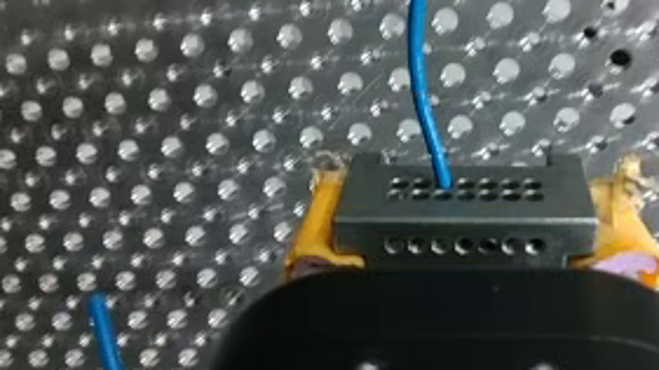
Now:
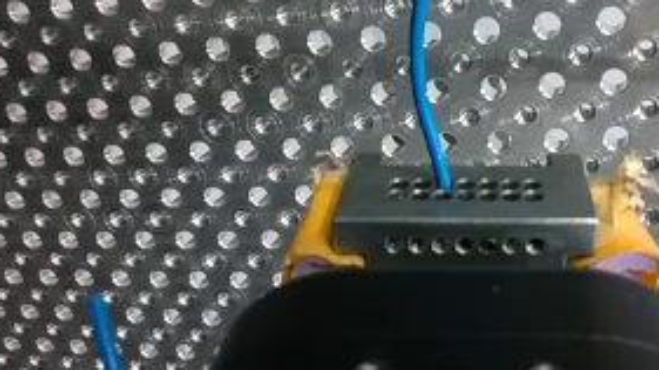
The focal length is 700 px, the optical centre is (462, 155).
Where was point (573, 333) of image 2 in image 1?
on the gripper
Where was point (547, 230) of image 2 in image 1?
moved
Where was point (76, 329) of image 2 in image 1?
out of view
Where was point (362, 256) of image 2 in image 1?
on the gripper
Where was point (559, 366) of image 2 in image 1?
on the gripper
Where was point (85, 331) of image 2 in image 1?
out of view
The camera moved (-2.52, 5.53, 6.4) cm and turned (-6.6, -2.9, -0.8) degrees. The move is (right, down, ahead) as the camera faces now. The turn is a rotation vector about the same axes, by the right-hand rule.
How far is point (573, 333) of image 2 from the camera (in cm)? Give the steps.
Match in image 1: it moves with the camera, so can't triangulate
Depth by eye ≈ 7.5 cm
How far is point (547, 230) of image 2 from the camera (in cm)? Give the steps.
Match in image 1: it moved, so can't triangulate
Depth by eye ≈ 11.1 cm
